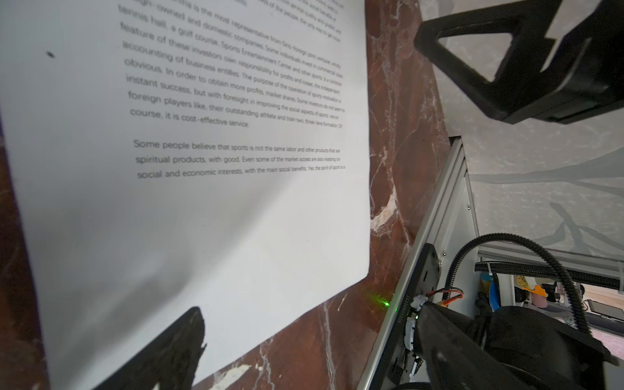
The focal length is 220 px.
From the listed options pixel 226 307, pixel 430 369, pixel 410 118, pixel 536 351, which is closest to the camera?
pixel 430 369

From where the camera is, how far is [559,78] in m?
0.10

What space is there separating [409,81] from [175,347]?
308mm

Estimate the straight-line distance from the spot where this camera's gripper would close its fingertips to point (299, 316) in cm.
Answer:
7.8

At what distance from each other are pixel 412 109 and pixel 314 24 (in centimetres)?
16.9

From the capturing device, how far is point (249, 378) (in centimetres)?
13.9

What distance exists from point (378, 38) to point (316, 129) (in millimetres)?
126

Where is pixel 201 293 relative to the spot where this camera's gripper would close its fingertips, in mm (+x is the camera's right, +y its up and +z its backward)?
(-57, 1, -23)

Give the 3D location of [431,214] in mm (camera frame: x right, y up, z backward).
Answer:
(178, -29, -323)

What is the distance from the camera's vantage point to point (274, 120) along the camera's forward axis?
143mm

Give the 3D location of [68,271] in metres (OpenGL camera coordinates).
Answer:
(-0.093, -0.028, -0.084)

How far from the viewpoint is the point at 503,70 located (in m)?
0.14

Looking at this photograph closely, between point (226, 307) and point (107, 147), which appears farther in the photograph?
point (226, 307)

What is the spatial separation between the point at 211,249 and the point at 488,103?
194 mm

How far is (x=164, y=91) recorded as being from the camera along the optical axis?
10.2 centimetres

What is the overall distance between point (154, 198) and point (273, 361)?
12.6 centimetres

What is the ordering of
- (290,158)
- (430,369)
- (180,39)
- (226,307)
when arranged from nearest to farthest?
(430,369) < (180,39) < (226,307) < (290,158)

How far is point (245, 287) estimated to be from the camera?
0.13 m

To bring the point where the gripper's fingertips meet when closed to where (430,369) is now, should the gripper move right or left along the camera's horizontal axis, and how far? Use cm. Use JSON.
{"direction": "right", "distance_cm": 4.7}

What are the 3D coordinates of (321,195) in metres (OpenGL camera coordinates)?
(0.009, -0.001, -0.175)

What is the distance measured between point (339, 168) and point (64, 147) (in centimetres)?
15.7

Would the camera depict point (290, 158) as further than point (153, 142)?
Yes

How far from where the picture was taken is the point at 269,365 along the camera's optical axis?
0.487 feet

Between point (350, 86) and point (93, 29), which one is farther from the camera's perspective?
point (350, 86)

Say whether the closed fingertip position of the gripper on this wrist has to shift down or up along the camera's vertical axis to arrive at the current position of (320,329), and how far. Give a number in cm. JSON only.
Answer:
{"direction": "down", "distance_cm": 5.3}

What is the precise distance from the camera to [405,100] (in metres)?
0.26

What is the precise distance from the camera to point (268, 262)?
144 mm
